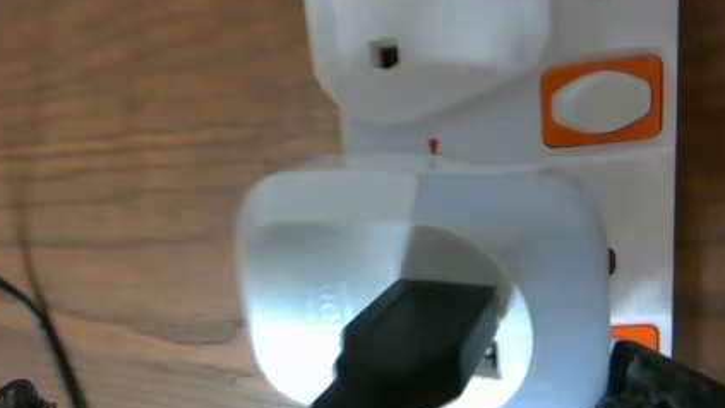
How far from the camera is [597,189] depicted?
0.374 feet

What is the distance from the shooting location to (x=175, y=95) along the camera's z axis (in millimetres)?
169

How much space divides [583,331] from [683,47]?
0.228ft

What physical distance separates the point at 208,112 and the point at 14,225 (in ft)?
0.365

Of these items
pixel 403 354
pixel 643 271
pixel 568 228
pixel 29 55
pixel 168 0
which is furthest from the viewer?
pixel 29 55

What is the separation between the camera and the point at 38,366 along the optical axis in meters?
0.231

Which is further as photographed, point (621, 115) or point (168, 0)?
point (168, 0)

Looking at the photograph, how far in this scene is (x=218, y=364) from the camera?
7.59 inches

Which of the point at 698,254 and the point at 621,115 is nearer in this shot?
the point at 621,115

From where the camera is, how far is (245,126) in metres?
0.164

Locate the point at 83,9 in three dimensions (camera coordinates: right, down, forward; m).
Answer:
(-0.092, -0.064, 0.172)

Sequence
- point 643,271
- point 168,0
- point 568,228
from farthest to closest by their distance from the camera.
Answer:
point 168,0 → point 643,271 → point 568,228

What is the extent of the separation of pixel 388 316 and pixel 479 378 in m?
0.023

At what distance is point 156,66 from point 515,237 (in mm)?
127

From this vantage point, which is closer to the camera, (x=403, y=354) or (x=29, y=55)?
(x=403, y=354)

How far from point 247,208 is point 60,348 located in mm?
165

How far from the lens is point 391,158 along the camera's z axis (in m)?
0.124

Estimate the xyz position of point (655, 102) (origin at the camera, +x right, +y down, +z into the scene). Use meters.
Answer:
(0.054, -0.019, 0.110)

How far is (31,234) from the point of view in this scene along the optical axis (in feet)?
0.687

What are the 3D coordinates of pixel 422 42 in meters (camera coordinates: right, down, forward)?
(0.012, -0.032, 0.112)

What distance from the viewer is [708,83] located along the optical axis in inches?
4.89

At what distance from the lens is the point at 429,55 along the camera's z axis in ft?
0.369

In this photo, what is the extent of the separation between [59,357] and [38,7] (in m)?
0.141
